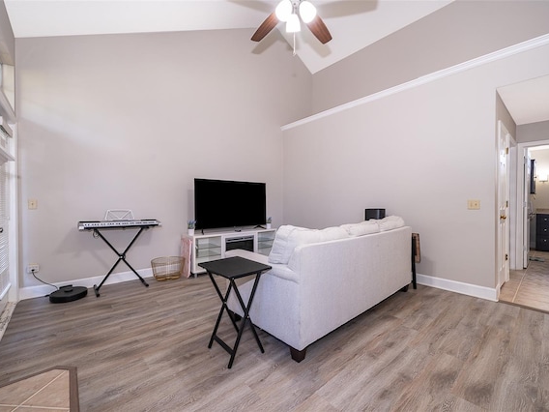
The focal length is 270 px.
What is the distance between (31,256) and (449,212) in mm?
5019

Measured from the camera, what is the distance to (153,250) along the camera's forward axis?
13.0 feet

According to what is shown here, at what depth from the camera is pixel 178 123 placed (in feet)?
13.6

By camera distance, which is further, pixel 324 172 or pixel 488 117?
pixel 324 172

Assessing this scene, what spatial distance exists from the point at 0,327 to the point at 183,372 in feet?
6.19

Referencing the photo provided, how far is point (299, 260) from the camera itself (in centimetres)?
180

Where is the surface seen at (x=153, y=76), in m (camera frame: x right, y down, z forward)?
(-1.76, -1.88, 3.91)

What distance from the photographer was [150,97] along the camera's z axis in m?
3.90

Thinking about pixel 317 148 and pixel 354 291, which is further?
pixel 317 148

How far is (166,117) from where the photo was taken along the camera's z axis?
4038 millimetres

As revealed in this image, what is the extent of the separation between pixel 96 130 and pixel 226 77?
224 centimetres

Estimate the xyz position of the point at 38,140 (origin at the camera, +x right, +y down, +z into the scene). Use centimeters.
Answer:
(-278, -77, 319)

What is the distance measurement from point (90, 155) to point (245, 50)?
10.3 feet

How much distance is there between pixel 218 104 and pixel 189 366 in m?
3.95

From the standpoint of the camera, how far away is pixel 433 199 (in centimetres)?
334

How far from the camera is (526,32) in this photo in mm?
3049

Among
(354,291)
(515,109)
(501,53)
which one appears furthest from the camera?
(515,109)

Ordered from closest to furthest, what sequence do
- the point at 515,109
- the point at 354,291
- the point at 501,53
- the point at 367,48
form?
the point at 354,291 < the point at 501,53 < the point at 515,109 < the point at 367,48

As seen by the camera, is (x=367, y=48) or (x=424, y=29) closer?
(x=424, y=29)

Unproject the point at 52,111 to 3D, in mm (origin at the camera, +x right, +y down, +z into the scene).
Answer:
(-2658, -1131, 3253)

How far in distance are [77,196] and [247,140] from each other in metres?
2.74

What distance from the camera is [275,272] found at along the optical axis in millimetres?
1944

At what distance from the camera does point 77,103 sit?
3393mm
